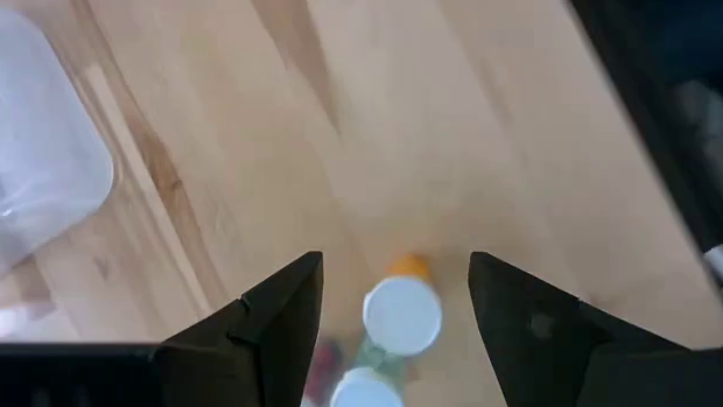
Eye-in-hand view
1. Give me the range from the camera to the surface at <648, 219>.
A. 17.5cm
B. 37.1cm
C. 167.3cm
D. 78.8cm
A.
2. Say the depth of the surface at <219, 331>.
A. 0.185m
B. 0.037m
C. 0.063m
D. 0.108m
C.
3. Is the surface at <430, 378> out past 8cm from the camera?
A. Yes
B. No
A.
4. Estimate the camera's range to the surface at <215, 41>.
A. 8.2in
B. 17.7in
A.
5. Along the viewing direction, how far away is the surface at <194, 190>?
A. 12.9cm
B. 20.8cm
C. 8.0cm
B.
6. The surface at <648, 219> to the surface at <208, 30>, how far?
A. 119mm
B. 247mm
B.
